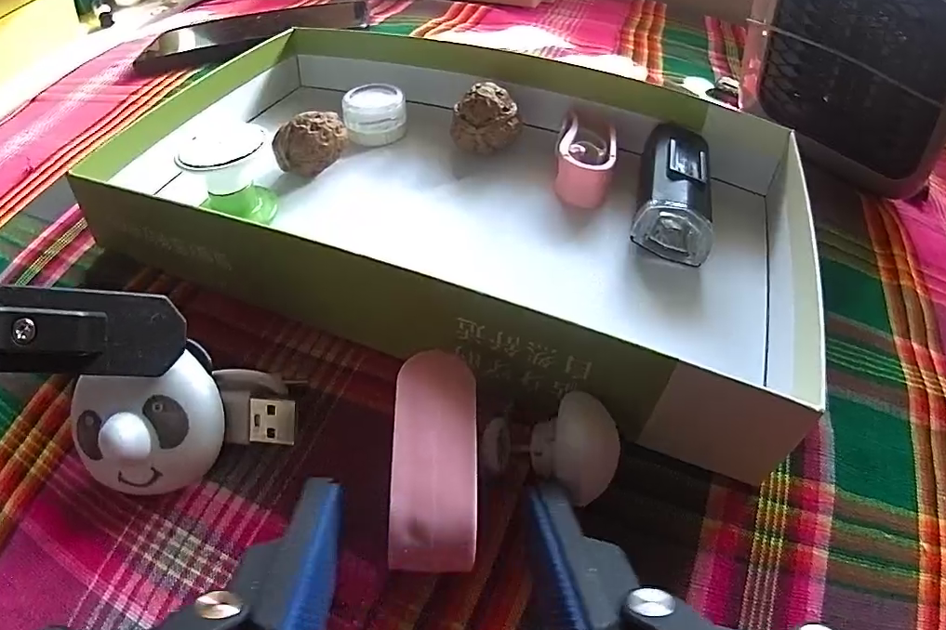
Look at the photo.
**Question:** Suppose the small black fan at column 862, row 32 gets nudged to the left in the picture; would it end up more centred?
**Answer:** yes

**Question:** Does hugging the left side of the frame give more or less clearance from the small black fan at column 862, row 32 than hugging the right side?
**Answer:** more

